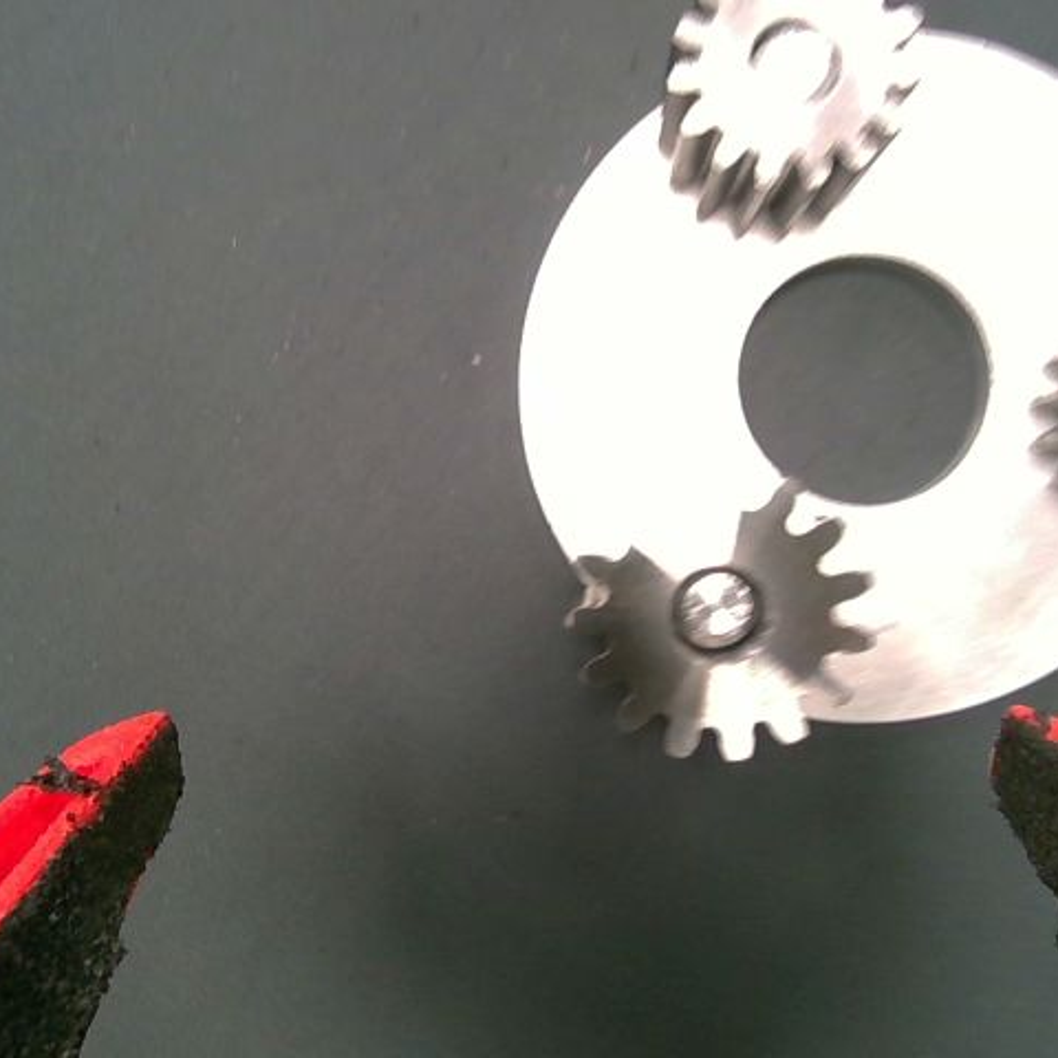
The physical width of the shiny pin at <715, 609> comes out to 1.6 centimetres.
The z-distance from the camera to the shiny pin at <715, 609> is 15.1 centimetres.
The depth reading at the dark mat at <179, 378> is 19.4 centimetres.
